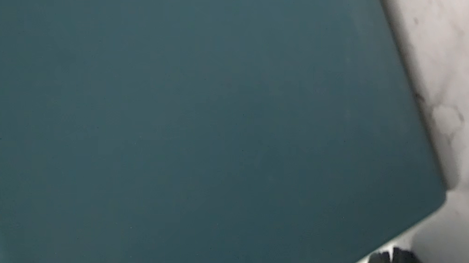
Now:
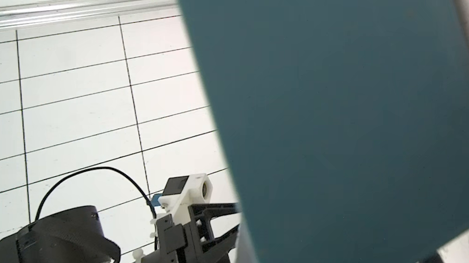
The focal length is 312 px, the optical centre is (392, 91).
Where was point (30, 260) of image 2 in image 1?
out of view
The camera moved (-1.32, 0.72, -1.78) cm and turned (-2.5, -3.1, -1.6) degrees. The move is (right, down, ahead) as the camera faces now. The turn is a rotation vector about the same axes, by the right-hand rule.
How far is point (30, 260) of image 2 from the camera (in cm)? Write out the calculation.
In image 1: out of view, so can't triangulate
Depth ≈ 27.0 cm
